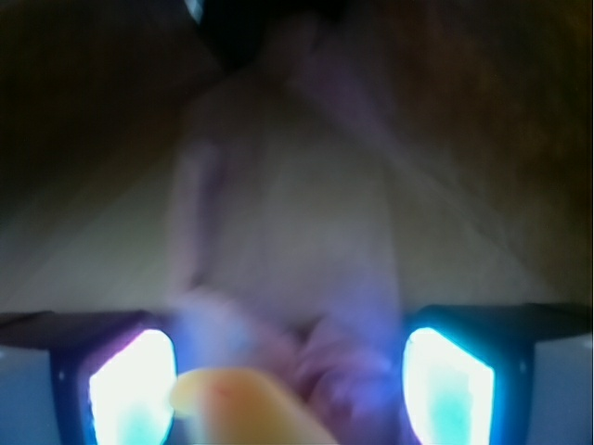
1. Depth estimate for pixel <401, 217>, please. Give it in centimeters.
7.7 cm
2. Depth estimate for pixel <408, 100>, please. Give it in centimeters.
7.9 cm
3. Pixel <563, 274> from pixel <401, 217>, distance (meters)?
0.045 m
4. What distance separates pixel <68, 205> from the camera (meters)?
0.073 m
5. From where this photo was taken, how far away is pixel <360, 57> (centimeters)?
7.9 cm
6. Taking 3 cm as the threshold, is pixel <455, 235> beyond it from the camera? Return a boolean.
true
